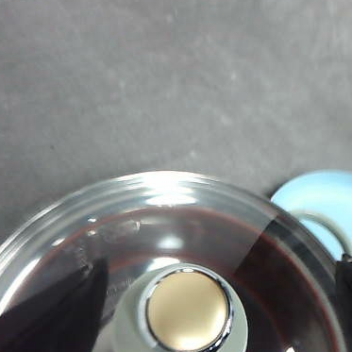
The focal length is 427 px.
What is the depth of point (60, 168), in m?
0.460
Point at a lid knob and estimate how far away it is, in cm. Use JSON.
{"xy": [186, 320], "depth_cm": 20.0}
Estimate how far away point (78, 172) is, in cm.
46.1
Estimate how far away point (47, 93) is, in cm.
51.9
